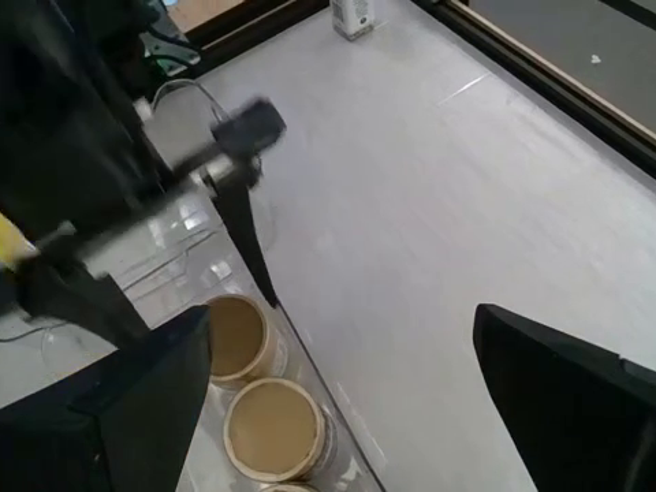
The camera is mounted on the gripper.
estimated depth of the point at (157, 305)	433 mm.
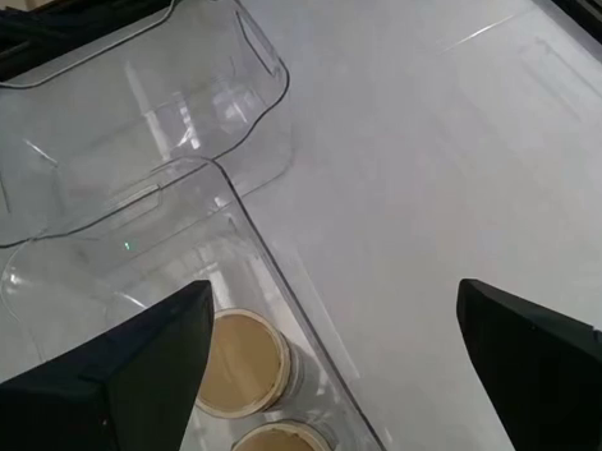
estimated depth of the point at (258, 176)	403 mm.
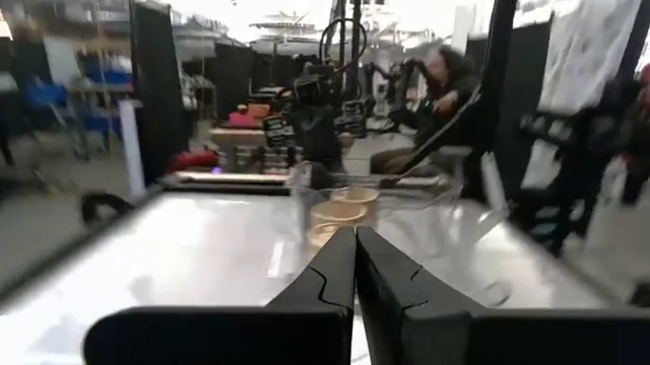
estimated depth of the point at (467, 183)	769 mm.
